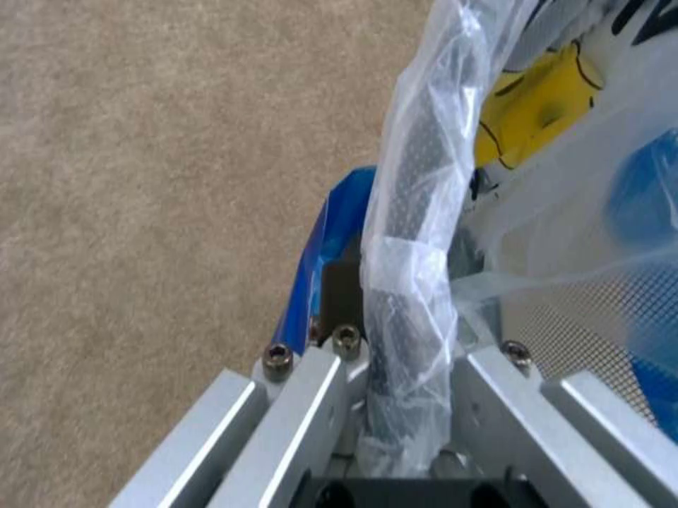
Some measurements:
How far does the surface at x=307, y=198 lie from the point of view of this shot?
432 mm
The surface at x=307, y=173: less than 700 mm from camera?
yes
If you stretched a string from the surface at x=307, y=173 straight to the surface at x=279, y=255, how long would it be?
90 mm
What distance separates the surface at x=539, y=449 from the surface at x=307, y=198?
383 mm
